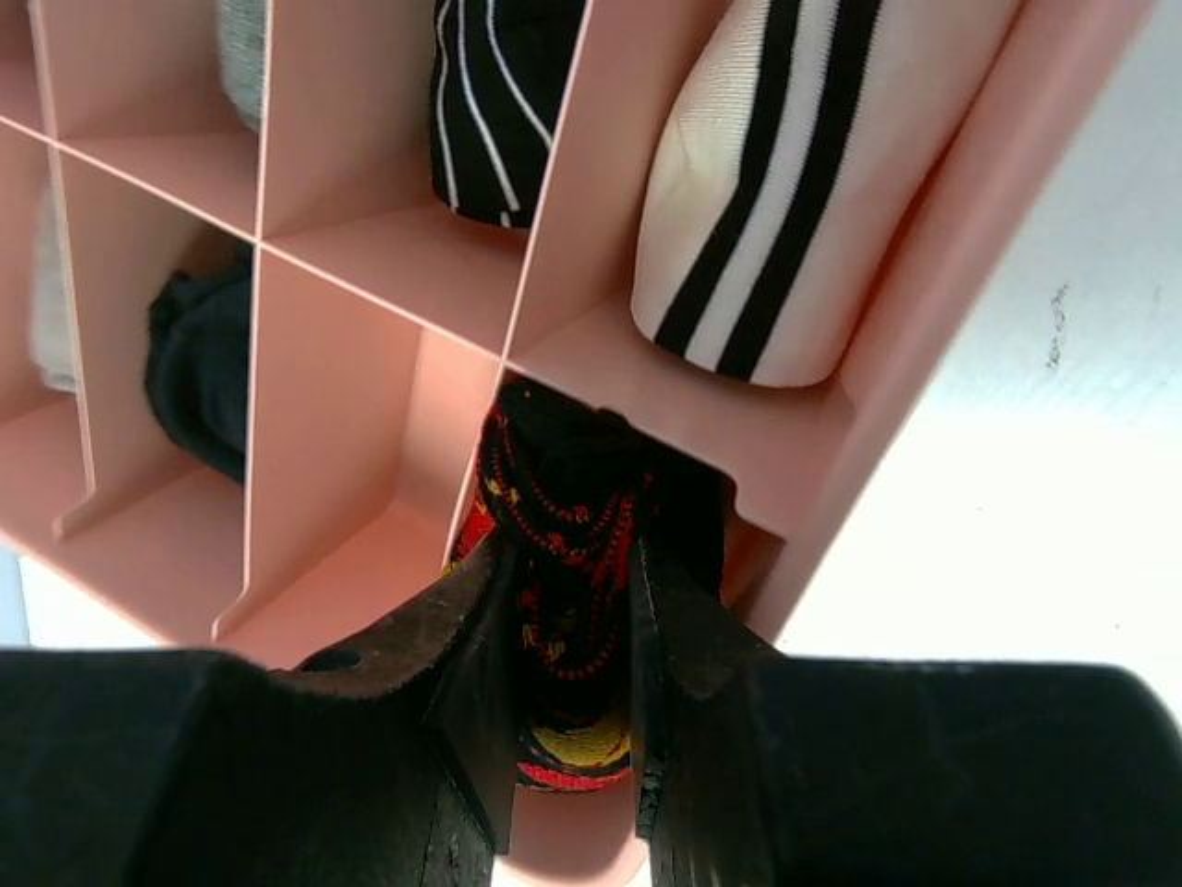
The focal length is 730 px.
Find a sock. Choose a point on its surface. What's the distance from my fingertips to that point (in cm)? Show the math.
Where the fingertips would meet: at (579, 530), depth ≈ 14.9 cm
Sock: at (819, 109), depth ≈ 12.7 cm
Ahead = object depth - fingertip depth = 12.7 - 14.9 = -2.2 cm
Right of the fingertips ≈ 4.3 cm
Down from the fingertips ≈ -7.7 cm
Straight-line distance = √(ahead² + right² + down²) = √((-2.2)² + 4.3² + (-7.7)²) = 9.1 cm
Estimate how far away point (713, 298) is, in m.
0.144
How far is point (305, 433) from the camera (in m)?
0.193
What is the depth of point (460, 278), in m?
0.161
